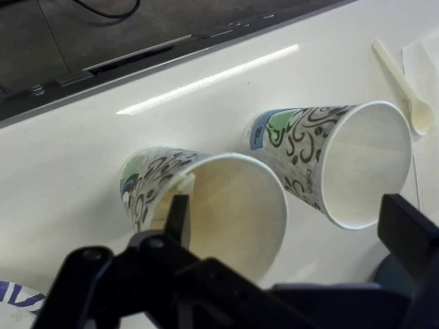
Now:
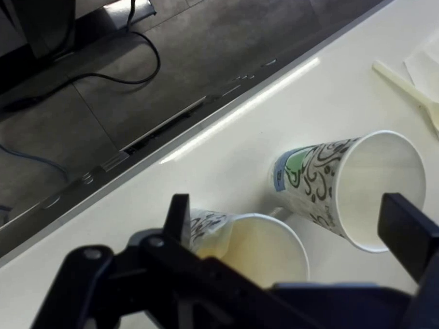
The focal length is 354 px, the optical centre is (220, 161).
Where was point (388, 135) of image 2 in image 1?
[388, 107]
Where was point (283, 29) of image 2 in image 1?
[273, 2]
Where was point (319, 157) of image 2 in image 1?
[310, 118]
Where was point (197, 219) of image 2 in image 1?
[163, 158]
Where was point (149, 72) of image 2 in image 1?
[126, 9]
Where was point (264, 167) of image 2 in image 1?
[242, 122]
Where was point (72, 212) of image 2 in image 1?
[12, 120]
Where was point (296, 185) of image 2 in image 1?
[276, 144]
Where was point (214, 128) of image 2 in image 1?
[199, 64]
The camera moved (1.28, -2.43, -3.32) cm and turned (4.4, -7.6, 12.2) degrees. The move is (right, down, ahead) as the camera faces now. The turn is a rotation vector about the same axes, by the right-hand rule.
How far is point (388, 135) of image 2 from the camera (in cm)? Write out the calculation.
Same point in image 1: (388, 107)
Lens distortion: small
Without the rotation = (388, 107) rotated by (-4.4, 7.6, -12.2) degrees = (433, 90)
Disparity in x = 433 - 388 = 45 px
Pixels from centre = 433 - 220 = 213 px
Depth = (focal length * move right - pixels from centre * move ahead) / disparity = (354 * 1.28 - 213 * (-3.32)) / 45 = (453.12 - (-707.16)) / 45 = 1160.28 / 45 = 25.8 cm
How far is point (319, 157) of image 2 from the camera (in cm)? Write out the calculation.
Same point in image 1: (310, 118)
Lens distortion: small
Without the rotation = (310, 118) rotated by (-4.4, 7.6, -12.2) degrees = (352, 120)
Disparity in y = 120 - 157 = -37 px
Pixels from centre = 120 - 161 = -41 px
Depth = (focal length * move down - pixels from centre * move ahead) / disparity = (354 * (-2.43) - (-41) * (-3.32)) / (-37) = (-860.22 - 136.12) / (-37) = -996.34 / (-37) = 26.9 cm
